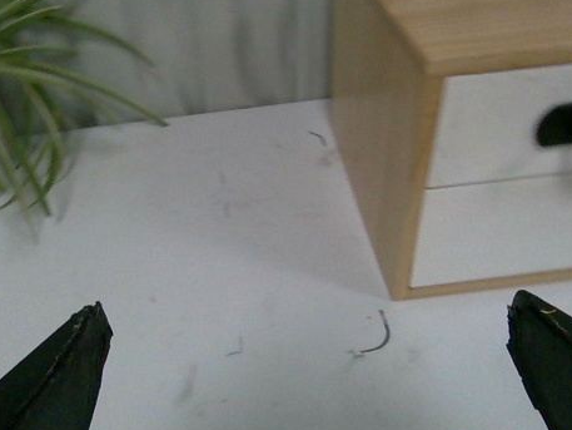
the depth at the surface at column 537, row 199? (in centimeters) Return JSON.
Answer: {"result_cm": 33.9}
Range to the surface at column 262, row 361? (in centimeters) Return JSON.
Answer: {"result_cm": 36.7}
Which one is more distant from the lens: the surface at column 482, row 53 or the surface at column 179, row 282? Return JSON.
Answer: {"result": "surface at column 179, row 282"}
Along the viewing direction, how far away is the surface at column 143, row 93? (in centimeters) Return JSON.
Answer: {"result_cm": 59.6}
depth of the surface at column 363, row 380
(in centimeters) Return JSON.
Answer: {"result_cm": 35.5}
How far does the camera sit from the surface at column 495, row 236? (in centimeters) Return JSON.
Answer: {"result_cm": 36.1}
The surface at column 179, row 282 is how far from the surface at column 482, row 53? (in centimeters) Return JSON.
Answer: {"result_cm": 28.9}
